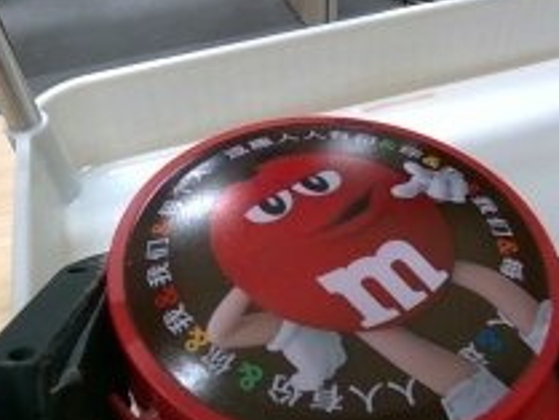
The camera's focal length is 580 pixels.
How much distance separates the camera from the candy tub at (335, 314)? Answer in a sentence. The camera sees the candy tub at (335, 314) at a depth of 7.6 cm.
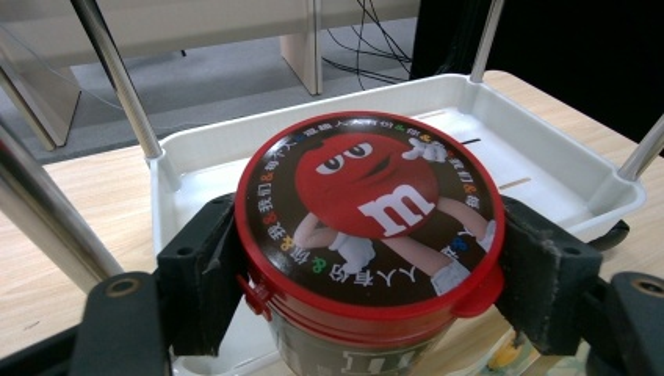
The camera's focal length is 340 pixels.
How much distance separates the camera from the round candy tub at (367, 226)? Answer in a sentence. The camera sees the round candy tub at (367, 226) at a depth of 7.7 cm.
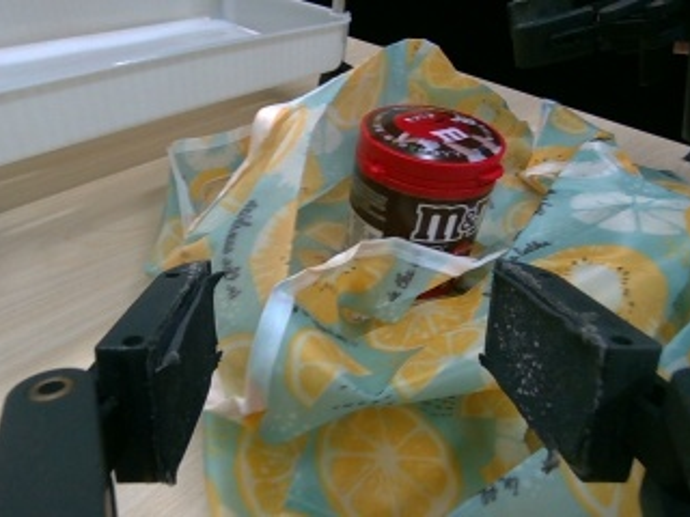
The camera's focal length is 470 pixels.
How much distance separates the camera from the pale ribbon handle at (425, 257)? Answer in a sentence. The camera sees the pale ribbon handle at (425, 257) at a depth of 17.1 cm.
